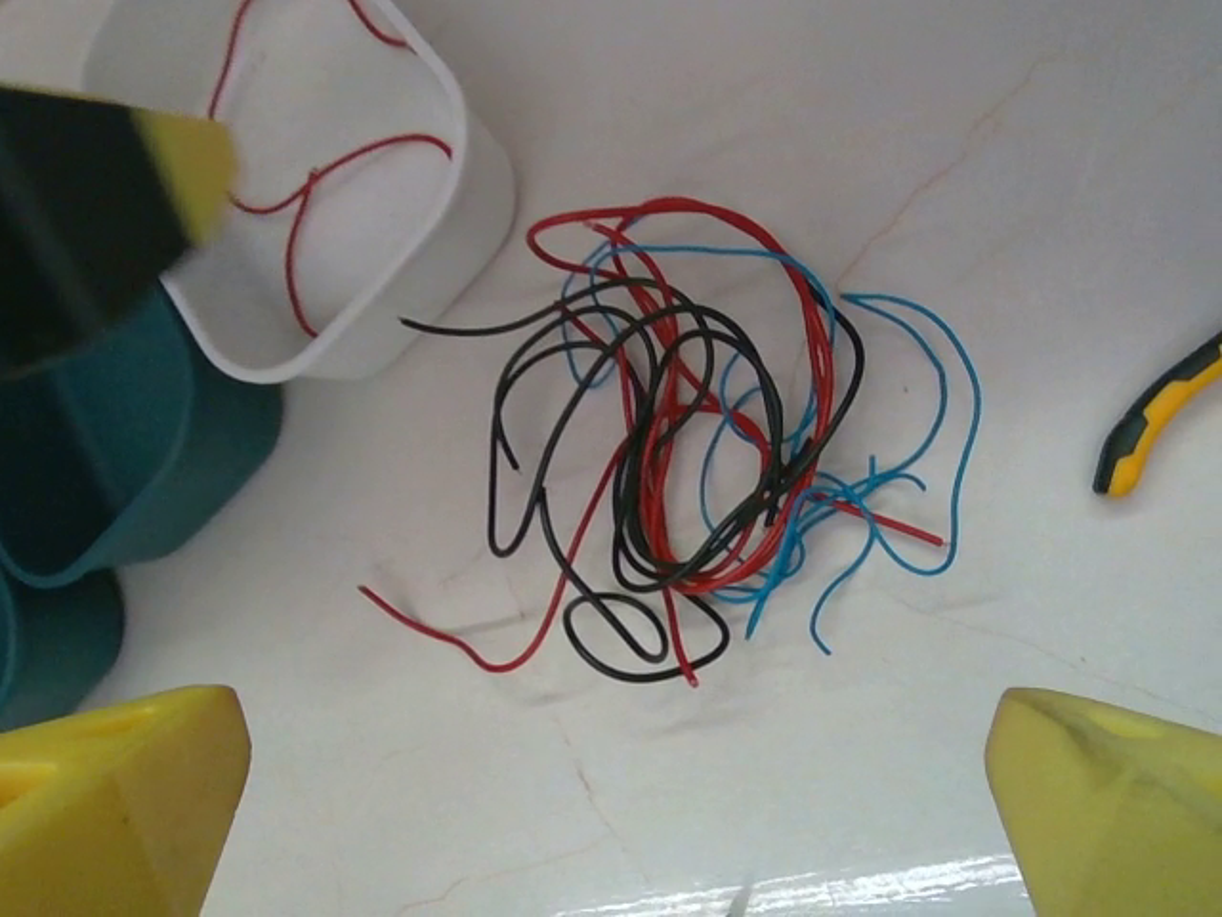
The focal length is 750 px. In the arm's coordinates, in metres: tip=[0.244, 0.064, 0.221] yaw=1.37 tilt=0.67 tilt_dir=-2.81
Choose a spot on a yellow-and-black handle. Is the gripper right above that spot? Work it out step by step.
Yellow-and-black handle: pixel (1131, 440)
Going straight down, the gripper lands at: (821, 597)
Gap right in the picture ≈ 0.100 m
Gap up in the picture ≈ 0.054 m
Picture right, in the arm's axes = (cos(yaw), sin(yaw)) = (cos(1.37), sin(1.37)) = (0.199, 0.980)
Picture up, in the arm's axes = (-sin(yaw), cos(yaw)) = (-0.980, 0.199)
Move = gap right · picture right + gap up · picture up = 0.100 · (0.199, 0.980) + 0.054 · (-0.980, 0.199) = (-0.033, 0.109) m
Goal = tip + move = (0.244, 0.064) + (-0.033, 0.109) = (0.211, 0.173) m
Length of the move = √((-0.033)² + 0.109²) = 0.114 m
Lined up (within 0.02 m)? 0.114 ≥ 0.02, so no
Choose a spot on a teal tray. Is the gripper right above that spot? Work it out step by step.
Teal tray: pixel (134, 438)
Going straight down, the gripper lands at: (821, 597)
Gap right in the picture ≈ -0.388 m
Gap up in the picture ≈ 0.078 m
Picture right, in the arm's axes = (cos(yaw), sin(yaw)) = (cos(1.37), sin(1.37)) = (0.199, 0.980)
Picture up, in the arm's axes = (-sin(yaw), cos(yaw)) = (-0.980, 0.199)
Move = gap right · picture right + gap up · picture up = -0.388 · (0.199, 0.980) + 0.078 · (-0.980, 0.199) = (-0.154, -0.365) m
Goal = tip + move = (0.244, 0.064) + (-0.154, -0.365) = (0.090, -0.301) m
Length of the move = √((-0.154)² + (-0.365)²) = 0.396 m
Lined up (within 0.02 m)? 0.396 ≥ 0.02, so no
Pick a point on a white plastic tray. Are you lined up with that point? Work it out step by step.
White plastic tray: pixel (346, 85)
Going straight down, the gripper lands at: (821, 597)
Gap right in the picture ≈ -0.233 m
Gap up in the picture ≈ 0.258 m
Picture right, in the arm's axes = (cos(yaw), sin(yaw)) = (cos(1.37), sin(1.37)) = (0.199, 0.980)
Picture up, in the arm's axes = (-sin(yaw), cos(yaw)) = (-0.980, 0.199)
Move = gap right · picture right + gap up · picture up = -0.233 · (0.199, 0.980) + 0.258 · (-0.980, 0.199) = (-0.299, -0.177) m
Goal = tip + move = (0.244, 0.064) + (-0.299, -0.177) = (-0.055, -0.113) m
Length of the move = √((-0.299)² + (-0.177)²) = 0.347 m
Lined up (within 0.02 m)? 0.347 ≥ 0.02, so no
